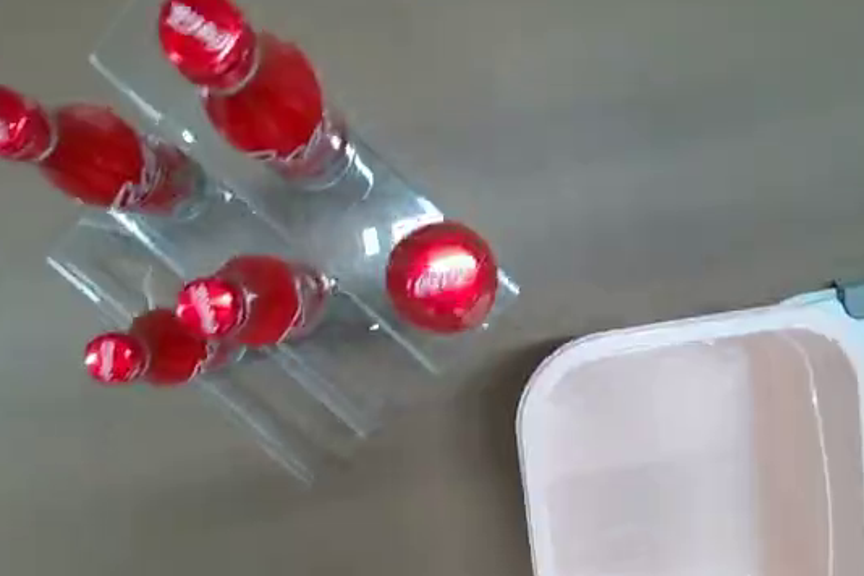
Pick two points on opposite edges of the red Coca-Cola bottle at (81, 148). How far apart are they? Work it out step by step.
Actual size: about 4.7 cm
Edge pixels: (61, 189), (103, 107)
Apparent size = sqrt((103 - 61)^2 + (189 - 107)^2) = 92 px
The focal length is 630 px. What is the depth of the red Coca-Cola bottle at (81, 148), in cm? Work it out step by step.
Distance from the camera = focal length * actual size / apparent size = 630 * 4.7 / 92 = 32.2 cm
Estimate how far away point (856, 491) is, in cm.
43.2
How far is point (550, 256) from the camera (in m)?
0.534
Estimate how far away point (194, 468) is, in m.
0.563
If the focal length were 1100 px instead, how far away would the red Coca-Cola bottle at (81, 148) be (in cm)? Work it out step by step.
Distance from the camera = focal length * actual size / apparent size = 1100 * 4.7 / 92 = 56.2 cm
